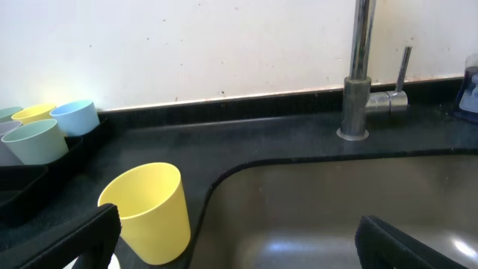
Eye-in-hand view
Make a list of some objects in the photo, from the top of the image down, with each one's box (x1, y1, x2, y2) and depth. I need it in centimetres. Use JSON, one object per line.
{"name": "metal faucet", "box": [337, 0, 412, 140], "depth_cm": 36.9}
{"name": "dark soap bottle", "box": [453, 54, 478, 123], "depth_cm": 40.4}
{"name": "light blue cup", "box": [50, 100, 99, 137], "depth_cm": 46.4}
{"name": "yellow cup", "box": [11, 104, 56, 125], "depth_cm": 51.0}
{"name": "light green cup", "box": [1, 119, 68, 164], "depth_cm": 38.7}
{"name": "black tray", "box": [0, 119, 112, 226], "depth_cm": 33.3}
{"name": "metal sink", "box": [190, 155, 478, 269], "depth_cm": 42.2}
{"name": "yellow cup", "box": [98, 163, 190, 265], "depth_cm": 27.2}

